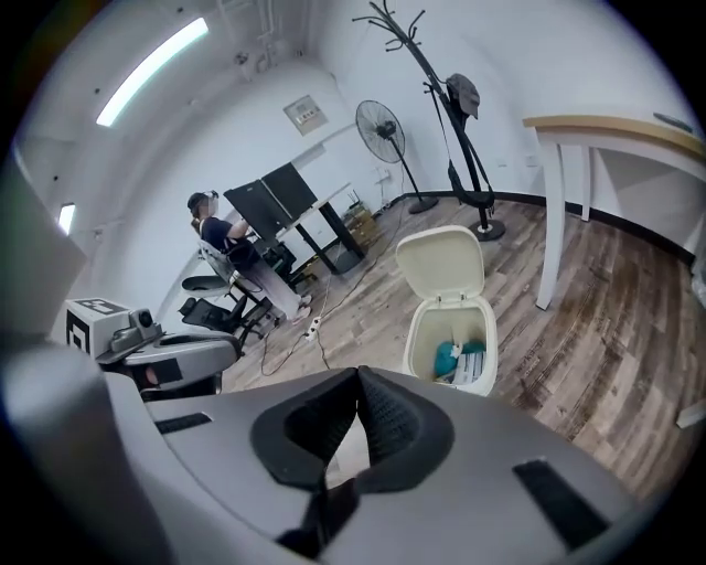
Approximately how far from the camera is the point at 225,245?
117.9cm

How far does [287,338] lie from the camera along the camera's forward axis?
1.718 metres

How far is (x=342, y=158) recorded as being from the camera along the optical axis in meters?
2.435

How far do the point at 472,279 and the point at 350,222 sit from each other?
252.2 cm

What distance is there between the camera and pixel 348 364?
41.21 inches

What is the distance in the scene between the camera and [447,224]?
1518 millimetres

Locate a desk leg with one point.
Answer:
[549, 221]

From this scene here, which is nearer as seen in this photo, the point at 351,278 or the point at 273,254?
the point at 351,278

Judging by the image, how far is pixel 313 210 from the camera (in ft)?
4.566

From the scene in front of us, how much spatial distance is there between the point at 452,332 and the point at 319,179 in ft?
9.499

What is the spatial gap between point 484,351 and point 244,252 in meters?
1.721

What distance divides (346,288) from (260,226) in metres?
0.985

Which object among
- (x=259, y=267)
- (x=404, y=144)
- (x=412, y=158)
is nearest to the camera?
(x=259, y=267)

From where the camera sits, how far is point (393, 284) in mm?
1357

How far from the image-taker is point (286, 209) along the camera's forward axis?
1.455 meters

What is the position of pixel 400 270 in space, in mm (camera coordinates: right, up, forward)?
(423, 120, 1424)

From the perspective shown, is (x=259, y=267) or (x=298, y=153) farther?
(x=298, y=153)

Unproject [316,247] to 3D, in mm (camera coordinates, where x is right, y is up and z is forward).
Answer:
(-452, 463, 2047)
